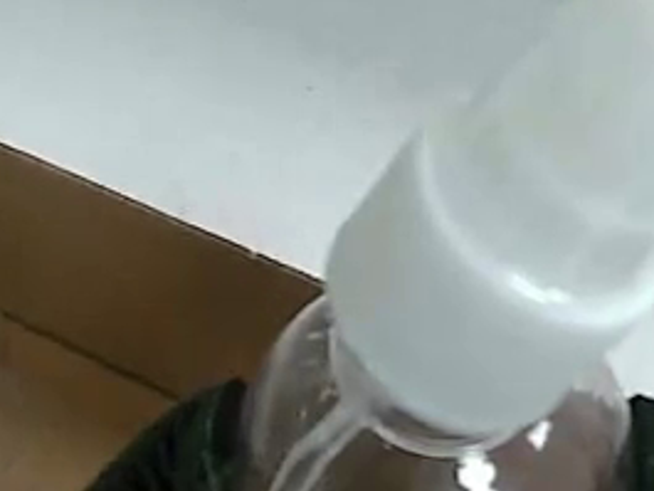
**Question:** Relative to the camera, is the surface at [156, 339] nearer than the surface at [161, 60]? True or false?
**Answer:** true

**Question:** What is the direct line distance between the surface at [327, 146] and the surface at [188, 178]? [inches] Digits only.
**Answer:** 1.3

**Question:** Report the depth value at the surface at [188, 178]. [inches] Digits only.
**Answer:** 9.9

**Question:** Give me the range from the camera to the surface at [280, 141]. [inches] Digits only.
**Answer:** 10.2

